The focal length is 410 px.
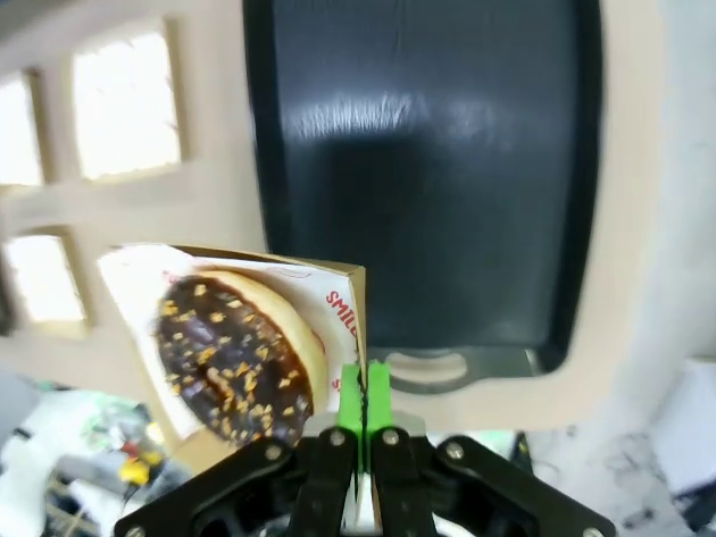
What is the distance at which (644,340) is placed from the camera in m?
1.306

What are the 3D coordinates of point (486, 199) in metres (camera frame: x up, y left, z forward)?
(0.060, -0.111, 0.339)

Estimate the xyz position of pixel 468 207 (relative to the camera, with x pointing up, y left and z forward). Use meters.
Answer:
(0.053, -0.096, 0.345)

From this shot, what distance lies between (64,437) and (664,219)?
176.2cm

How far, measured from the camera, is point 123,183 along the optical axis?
1.251ft

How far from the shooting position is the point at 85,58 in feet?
1.063

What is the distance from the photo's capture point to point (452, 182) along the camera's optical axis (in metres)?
0.338

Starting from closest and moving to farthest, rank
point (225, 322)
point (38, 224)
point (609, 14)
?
point (225, 322) → point (609, 14) → point (38, 224)

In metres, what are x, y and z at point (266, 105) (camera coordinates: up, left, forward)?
(0.137, 0.076, 0.321)

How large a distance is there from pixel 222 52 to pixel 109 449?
85.5cm

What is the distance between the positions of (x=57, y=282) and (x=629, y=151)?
67.7 cm

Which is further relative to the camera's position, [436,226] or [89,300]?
[89,300]

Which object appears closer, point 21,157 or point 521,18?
point 521,18

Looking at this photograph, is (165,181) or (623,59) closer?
(623,59)

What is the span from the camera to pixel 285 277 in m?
0.148

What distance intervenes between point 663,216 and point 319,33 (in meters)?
1.288

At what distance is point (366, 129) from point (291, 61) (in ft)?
0.284

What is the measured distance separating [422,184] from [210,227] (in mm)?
208

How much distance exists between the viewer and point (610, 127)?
301 mm

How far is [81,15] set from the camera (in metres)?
0.305

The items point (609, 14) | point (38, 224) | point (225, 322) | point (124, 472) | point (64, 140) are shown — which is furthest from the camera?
point (124, 472)

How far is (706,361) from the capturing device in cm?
130.6

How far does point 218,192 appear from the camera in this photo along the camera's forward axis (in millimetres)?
374
